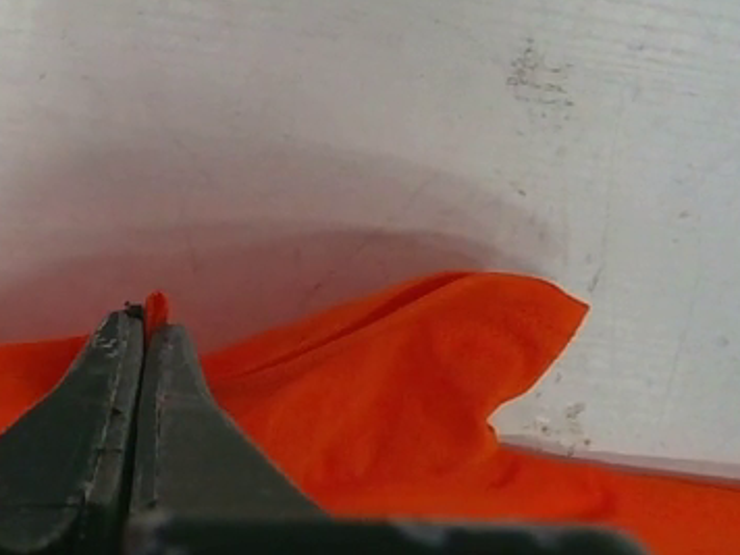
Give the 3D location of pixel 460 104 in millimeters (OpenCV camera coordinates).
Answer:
(20, -41, 221)

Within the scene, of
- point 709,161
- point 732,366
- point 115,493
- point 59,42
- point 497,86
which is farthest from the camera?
point 732,366

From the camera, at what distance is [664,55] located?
232mm

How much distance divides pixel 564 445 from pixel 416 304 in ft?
0.224

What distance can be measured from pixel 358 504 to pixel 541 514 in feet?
0.175

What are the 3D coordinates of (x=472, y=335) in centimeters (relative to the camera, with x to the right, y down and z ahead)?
(2.4, 1.4, 23.2)

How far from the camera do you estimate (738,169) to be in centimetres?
24.9

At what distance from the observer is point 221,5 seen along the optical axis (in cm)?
19.6

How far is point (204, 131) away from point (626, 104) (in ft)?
0.339

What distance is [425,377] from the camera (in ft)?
0.760

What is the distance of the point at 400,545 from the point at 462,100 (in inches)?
7.68

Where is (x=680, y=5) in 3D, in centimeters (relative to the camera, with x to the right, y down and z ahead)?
(7.2, -6.5, 22.8)

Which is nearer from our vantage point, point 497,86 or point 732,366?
point 497,86

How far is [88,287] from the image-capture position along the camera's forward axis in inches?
8.23

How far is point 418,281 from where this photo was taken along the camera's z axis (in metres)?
0.231

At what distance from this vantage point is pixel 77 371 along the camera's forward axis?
0.111 metres

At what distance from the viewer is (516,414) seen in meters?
0.256

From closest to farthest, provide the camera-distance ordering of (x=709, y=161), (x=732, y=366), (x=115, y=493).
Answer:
1. (x=115, y=493)
2. (x=709, y=161)
3. (x=732, y=366)

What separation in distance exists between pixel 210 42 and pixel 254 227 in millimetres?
45

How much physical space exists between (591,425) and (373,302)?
0.077 metres

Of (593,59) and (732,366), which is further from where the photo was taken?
(732,366)

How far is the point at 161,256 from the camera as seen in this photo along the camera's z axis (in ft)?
0.695

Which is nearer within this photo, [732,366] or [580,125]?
[580,125]
